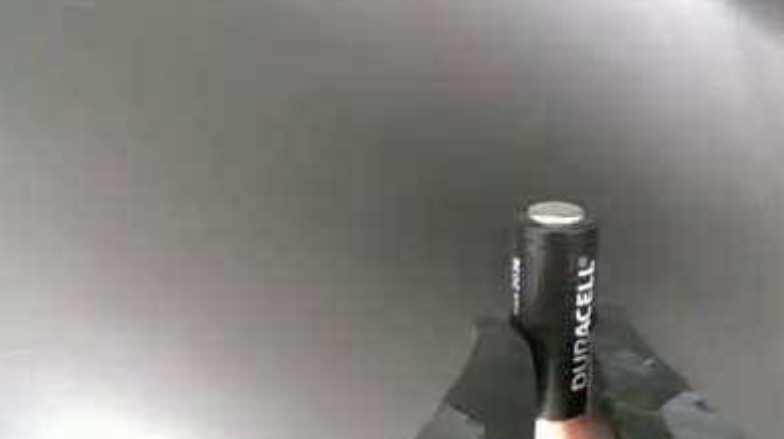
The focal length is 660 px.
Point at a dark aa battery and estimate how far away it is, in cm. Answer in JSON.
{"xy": [555, 228], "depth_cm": 9.6}
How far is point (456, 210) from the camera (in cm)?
18.7
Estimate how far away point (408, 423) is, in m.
0.204
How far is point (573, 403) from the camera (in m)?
0.076
